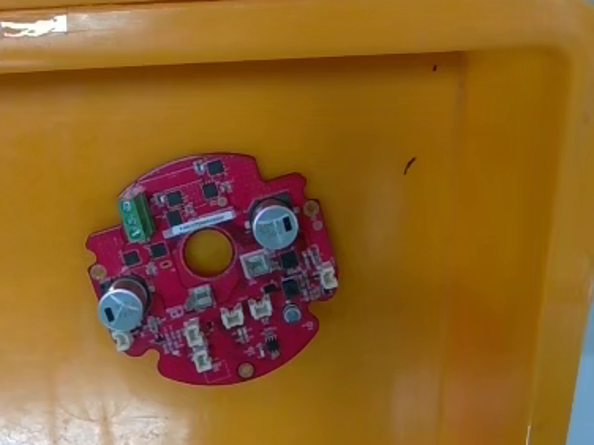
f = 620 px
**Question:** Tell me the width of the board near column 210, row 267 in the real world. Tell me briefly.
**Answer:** 8.8 cm or so.

